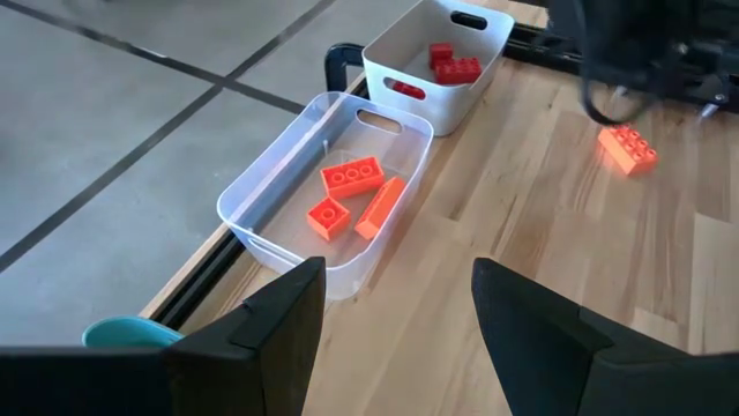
Relative to the orange block near x=375, y=214, is the orange two-by-four studded brick near x=627, y=148 on the left or the right in the image?
right

Where is the orange block near x=375, y=214 vertically in the frame compared to the orange two-by-four studded brick near x=627, y=148, up or down?
down

Would advancing the gripper 10 centimeters along its pointing direction carry the fingertips beyond the point level with the orange block near x=375, y=214? (yes/no)
no

So if the arm pushes the gripper 80 centimeters forward, do the fingertips end up past the orange two-by-four studded brick near x=627, y=148 or not? (yes/no)
yes

